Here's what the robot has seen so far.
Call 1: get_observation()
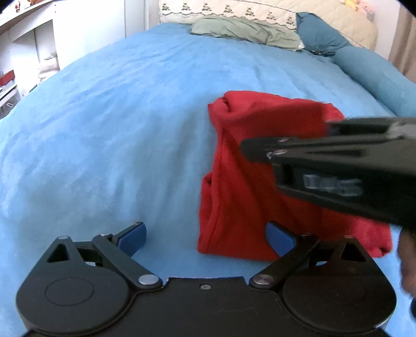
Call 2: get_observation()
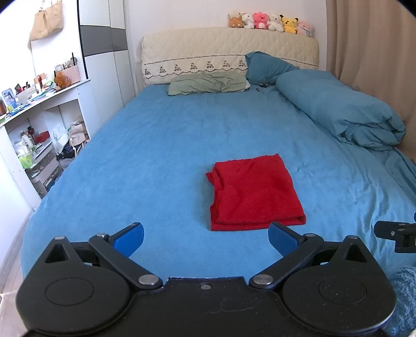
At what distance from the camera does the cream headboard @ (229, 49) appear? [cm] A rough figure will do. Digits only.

150

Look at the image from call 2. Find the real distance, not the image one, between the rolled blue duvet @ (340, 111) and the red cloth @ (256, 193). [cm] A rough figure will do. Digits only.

60

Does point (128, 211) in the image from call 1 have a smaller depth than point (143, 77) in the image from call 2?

yes

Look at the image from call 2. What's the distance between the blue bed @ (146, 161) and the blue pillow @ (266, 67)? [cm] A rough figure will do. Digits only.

142

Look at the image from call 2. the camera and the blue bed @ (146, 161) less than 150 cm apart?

yes

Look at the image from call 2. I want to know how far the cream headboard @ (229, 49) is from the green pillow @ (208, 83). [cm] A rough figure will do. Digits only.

53

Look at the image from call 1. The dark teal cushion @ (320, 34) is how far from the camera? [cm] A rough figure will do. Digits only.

85

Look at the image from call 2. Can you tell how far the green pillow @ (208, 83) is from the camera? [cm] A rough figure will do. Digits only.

137

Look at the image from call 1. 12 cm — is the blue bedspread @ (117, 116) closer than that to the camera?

no

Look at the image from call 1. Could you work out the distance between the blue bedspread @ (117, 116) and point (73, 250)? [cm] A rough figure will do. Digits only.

21

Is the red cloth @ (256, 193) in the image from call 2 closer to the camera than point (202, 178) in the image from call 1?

no

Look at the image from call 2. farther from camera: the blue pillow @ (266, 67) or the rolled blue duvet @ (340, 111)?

blue pillow

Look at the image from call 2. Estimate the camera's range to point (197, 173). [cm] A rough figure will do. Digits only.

58

